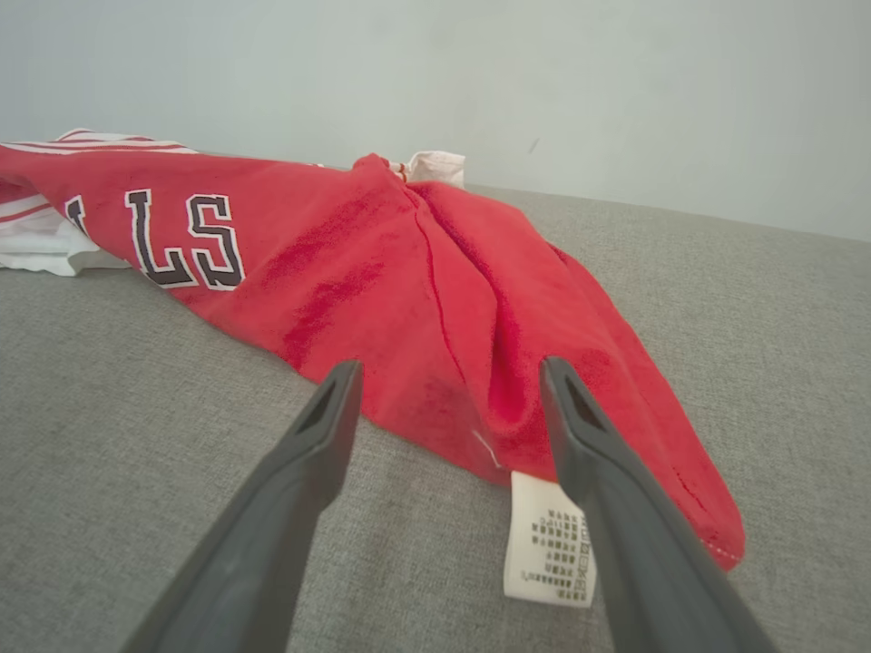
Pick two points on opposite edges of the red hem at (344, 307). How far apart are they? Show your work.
True size ≈ 9.7 cm
Endpoints: (314, 381), (399, 177)
Apparent size = √((399 − 314)² + (381 − 177)²) = 221 px
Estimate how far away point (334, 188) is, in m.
0.205
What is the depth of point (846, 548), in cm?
14.7
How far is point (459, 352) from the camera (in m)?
0.152
